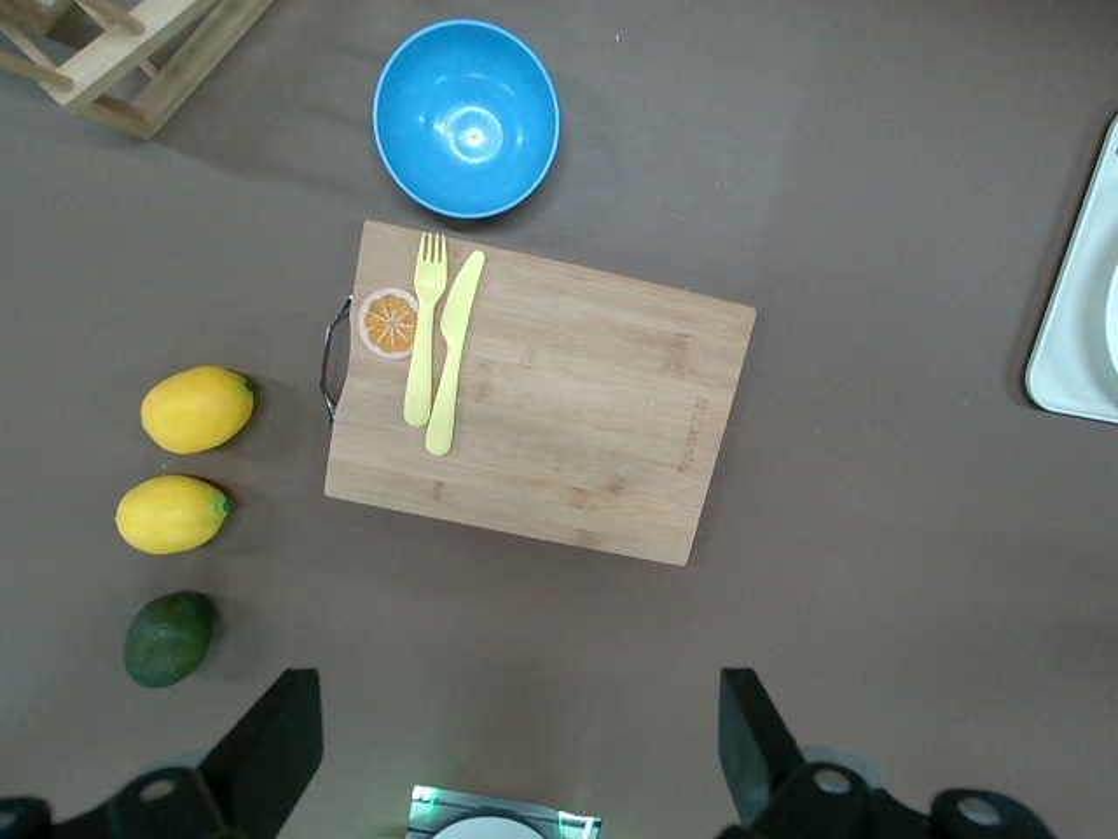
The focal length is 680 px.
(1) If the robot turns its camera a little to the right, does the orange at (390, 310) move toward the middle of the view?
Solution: No.
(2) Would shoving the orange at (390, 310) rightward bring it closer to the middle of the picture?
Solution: Yes.
